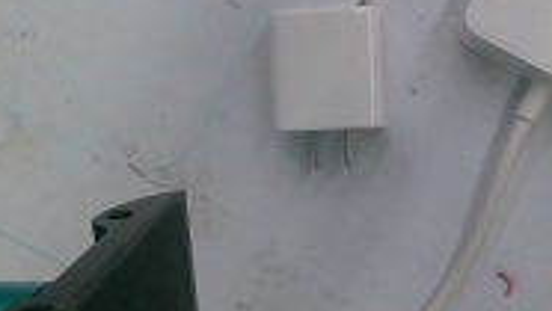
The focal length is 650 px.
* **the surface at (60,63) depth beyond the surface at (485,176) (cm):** 4.3
